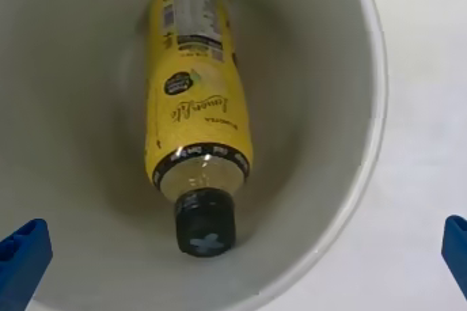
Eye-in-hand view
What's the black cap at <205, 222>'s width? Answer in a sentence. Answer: The real-world width of the black cap at <205, 222> is close to 2.9 centimetres.
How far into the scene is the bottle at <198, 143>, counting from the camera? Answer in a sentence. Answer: The bottle at <198, 143> sits 28.5 centimetres from the camera.
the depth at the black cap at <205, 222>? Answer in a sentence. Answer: The distance between the lens and the black cap at <205, 222> is 26.8 centimetres.
